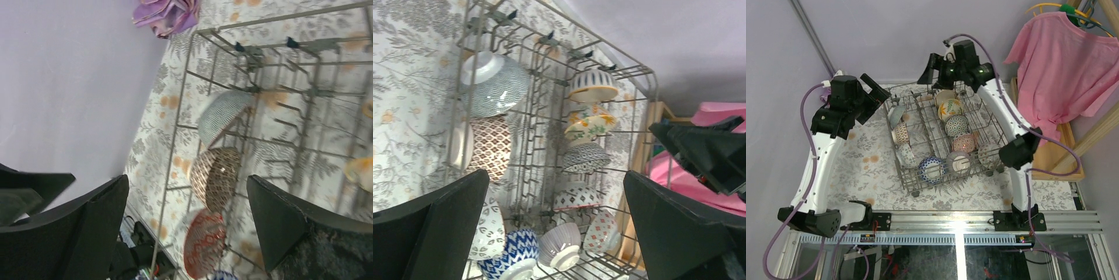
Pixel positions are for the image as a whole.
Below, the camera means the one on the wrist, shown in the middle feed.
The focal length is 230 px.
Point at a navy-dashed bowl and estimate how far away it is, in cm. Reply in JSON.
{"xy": [591, 84], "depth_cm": 46.5}
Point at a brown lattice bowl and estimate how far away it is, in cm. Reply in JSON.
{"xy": [489, 146], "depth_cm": 31.9}
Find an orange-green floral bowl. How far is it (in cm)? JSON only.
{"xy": [590, 125], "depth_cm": 52.5}
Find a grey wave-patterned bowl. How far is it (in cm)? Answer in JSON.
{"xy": [498, 87], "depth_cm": 31.9}
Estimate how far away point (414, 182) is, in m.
0.387
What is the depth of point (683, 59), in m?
0.640
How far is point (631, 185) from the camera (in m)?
0.135
